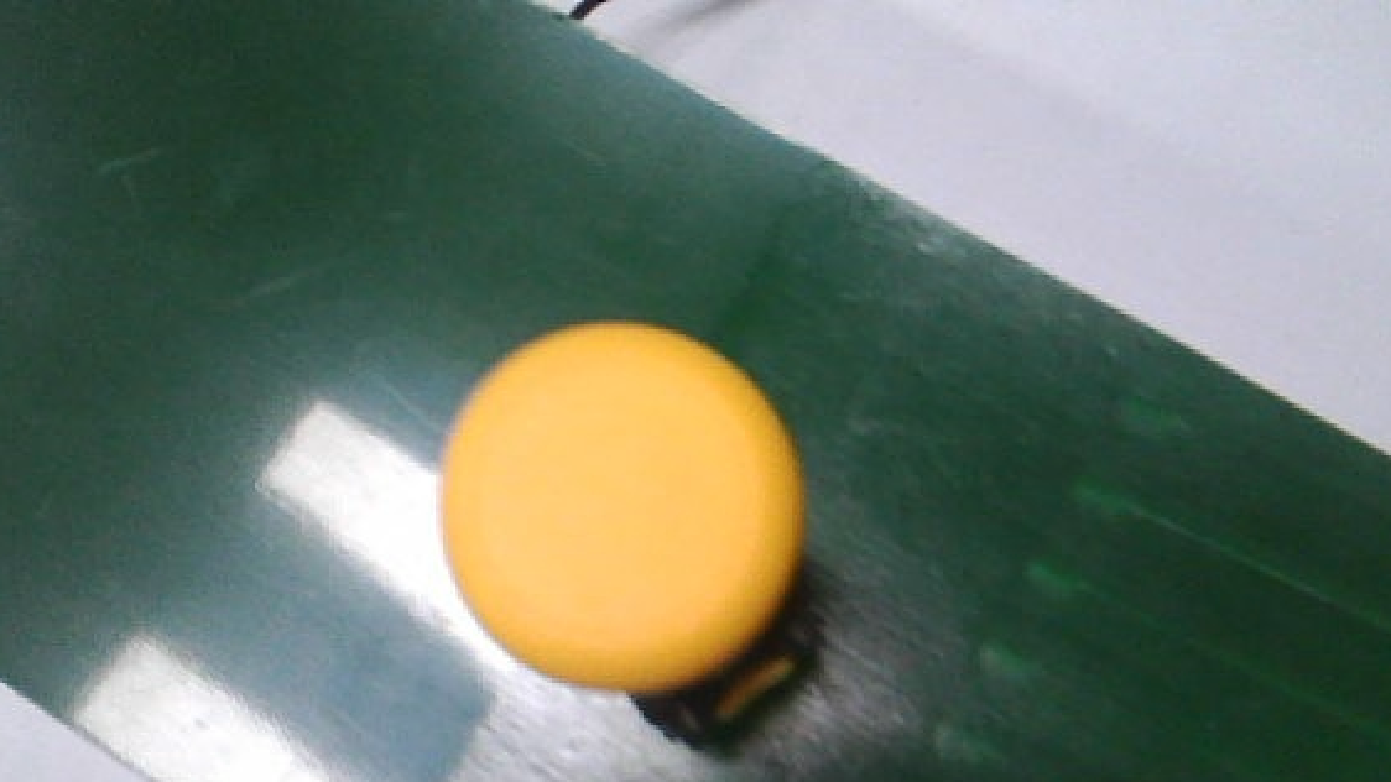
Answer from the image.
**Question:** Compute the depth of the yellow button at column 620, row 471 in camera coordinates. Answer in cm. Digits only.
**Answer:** 13.0

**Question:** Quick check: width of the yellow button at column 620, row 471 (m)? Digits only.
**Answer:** 0.039

